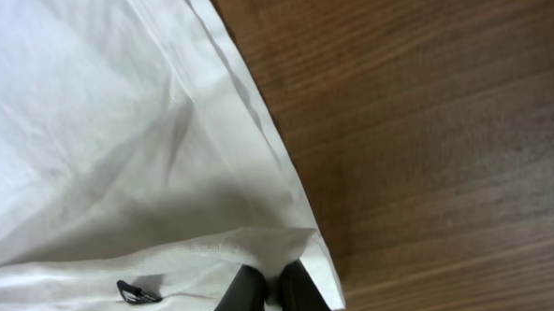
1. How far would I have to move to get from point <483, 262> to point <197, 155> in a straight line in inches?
roughly 6.7 in
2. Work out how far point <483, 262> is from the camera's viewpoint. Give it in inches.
6.7 in, roughly.
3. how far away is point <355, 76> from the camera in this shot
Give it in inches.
It's about 5.8 in away.
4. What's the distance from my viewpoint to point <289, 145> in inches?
6.4 in.
